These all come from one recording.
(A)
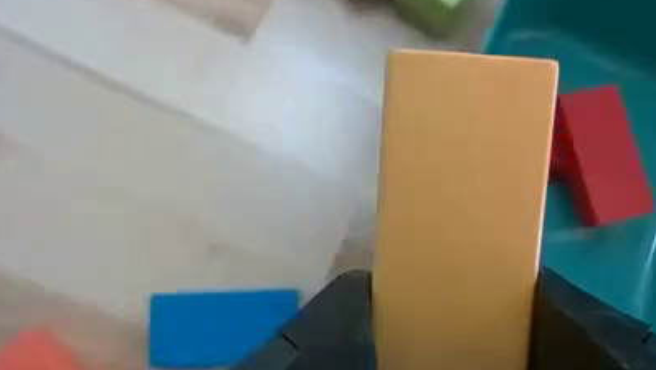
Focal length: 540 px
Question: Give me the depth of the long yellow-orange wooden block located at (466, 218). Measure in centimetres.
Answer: 8.9 cm

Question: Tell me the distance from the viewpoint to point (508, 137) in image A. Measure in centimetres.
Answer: 8.8 cm

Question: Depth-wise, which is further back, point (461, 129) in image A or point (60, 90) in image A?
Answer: point (60, 90) in image A

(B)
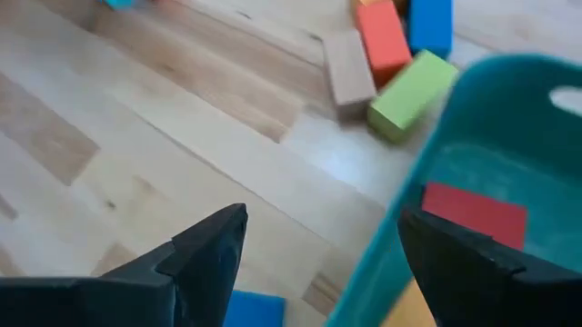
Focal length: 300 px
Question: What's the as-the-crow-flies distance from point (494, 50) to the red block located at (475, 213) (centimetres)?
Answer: 14.3 cm

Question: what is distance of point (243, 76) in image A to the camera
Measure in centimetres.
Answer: 26.0 cm

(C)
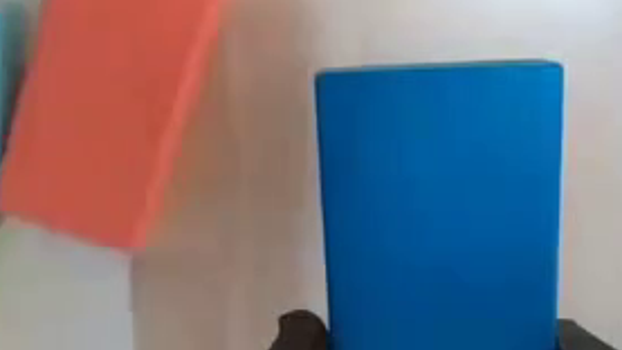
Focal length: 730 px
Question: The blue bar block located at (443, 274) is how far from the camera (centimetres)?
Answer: 8.4 cm

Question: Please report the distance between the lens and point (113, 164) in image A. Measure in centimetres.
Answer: 25.3 cm

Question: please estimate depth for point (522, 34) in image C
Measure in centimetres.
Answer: 15.4 cm

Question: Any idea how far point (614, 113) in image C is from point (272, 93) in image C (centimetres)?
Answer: 7.5 cm

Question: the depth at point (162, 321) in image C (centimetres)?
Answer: 16.7 cm

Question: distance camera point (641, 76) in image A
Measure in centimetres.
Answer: 26.0 cm

